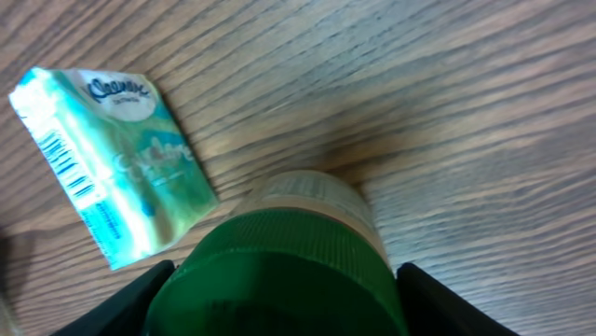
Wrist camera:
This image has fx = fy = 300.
planar end effector move to the small teal packet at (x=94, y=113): Left 72 mm; up 44 mm.
planar end effector move to the green lid: Left 2 mm; up 24 mm.
remaining TCP advance to the small teal packet: 34 mm.
